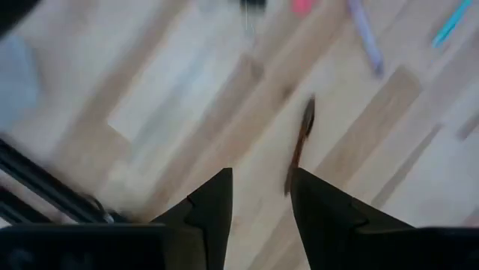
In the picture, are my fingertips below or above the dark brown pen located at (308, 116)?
below
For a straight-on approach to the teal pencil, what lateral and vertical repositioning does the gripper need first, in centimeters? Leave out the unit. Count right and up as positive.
25.7, 7.9
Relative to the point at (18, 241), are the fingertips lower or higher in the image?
higher
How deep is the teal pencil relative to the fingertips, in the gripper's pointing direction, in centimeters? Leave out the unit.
24.7
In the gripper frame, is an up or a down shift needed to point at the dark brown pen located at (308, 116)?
down
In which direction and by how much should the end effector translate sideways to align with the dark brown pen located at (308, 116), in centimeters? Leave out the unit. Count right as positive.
7.9
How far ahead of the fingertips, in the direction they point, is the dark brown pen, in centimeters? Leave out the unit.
21.7
